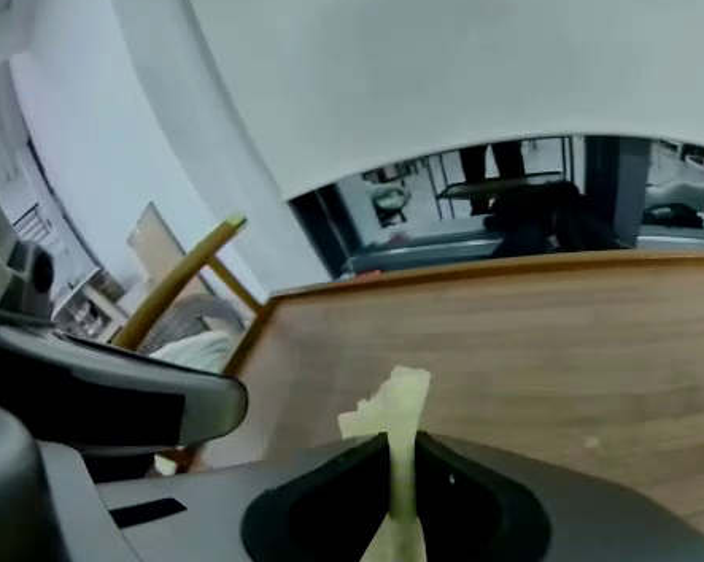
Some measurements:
Which is farther out, point (510, 381) or point (291, 323)? Answer: Point (291, 323).
How far back from the lens is point (371, 348) (cm)? Roughly is fine. Say it as you would aloud. Answer: Twenty-two centimetres.
What's the camera depth reading for point (321, 419) (cm)? Roughly is fine. Say it as you would aloud. Answer: Eighteen centimetres.
Is point (439, 348) nearer to the camera than point (291, 253), or the other way round? Answer: Point (439, 348).
Point (344, 216) is how far from the camera (cm)? Roughly is fine. Say it as you would aloud. Answer: Ninety-eight centimetres.
What is the distance between point (321, 419) and point (371, 348), measured point to point (cm)? Roughly is fine. Say it as you would aloud. Answer: Eight centimetres.
